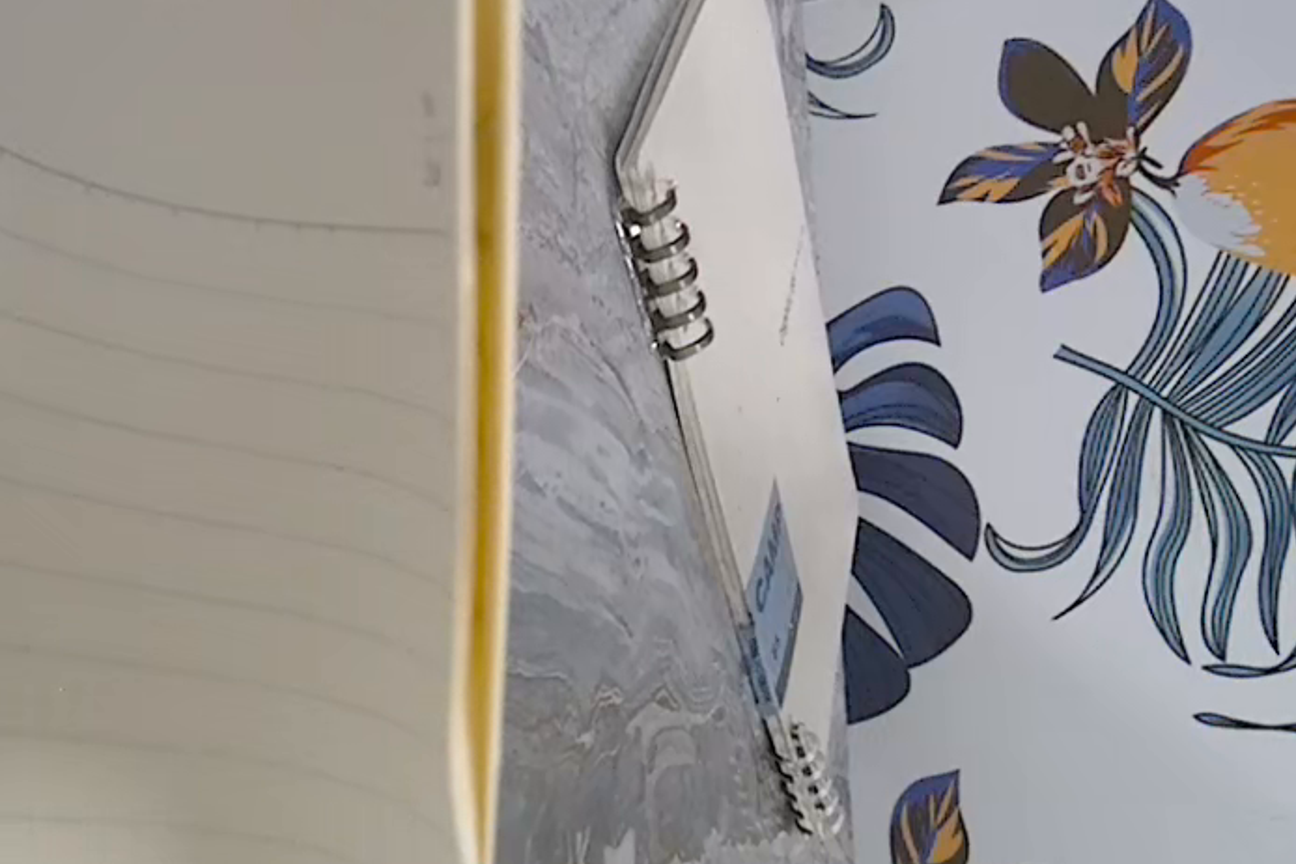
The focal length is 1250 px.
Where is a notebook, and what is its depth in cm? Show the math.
Location: (755, 340)
Opposite edges: (680, 0), (814, 831)
Span in pixels = sqrt((814 - 680)**2 + (831 - 0)**2) = 842 px
Physical span ~ 27.1 cm
Distance from the camera = focal length * physical span / span in pixels = 1250 * 27.1 / 842 = 40.2 cm
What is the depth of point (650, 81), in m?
0.355
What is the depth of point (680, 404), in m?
0.361
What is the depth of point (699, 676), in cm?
37.0
